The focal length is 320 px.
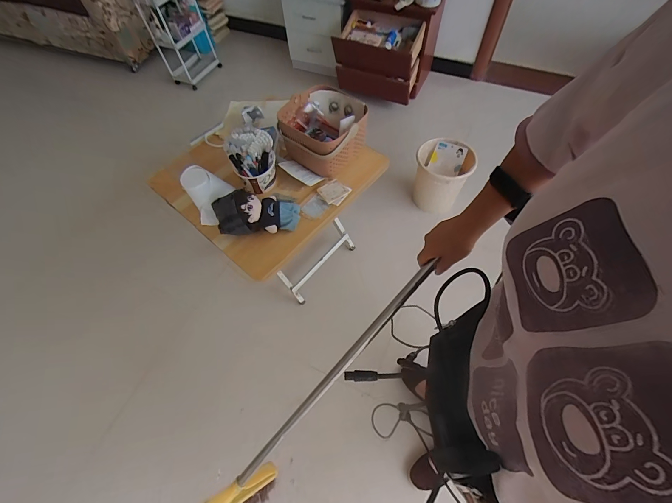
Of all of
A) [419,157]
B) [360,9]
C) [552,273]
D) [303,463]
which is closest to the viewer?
[552,273]

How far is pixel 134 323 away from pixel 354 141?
1.267 m

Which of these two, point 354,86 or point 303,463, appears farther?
point 354,86

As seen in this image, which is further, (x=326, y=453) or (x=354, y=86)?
(x=354, y=86)

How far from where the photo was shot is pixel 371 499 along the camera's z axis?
3.311ft

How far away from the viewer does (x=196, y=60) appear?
5.730 ft

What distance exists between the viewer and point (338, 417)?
1110mm

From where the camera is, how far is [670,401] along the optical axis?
0.477ft

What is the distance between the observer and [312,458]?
3.395 ft

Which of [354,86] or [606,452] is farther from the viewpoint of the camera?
[354,86]

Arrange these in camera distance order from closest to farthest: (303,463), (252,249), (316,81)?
(252,249)
(303,463)
(316,81)

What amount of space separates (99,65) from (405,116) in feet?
5.816

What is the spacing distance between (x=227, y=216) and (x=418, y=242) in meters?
0.979

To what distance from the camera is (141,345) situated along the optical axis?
4.630 ft

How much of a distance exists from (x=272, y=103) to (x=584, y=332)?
1129mm

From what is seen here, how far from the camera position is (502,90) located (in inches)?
71.58

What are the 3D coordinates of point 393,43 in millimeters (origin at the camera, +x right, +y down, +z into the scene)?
(295, -1066, 1623)

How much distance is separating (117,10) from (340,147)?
4.628ft

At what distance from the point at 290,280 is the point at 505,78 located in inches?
66.89

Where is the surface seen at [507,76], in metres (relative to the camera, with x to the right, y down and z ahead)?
(0.984, -1.006, 1.822)

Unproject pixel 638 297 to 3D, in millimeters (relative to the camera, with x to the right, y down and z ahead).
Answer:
(158, 24, 166)

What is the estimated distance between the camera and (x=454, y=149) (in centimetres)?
136.3

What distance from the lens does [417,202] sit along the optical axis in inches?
58.43
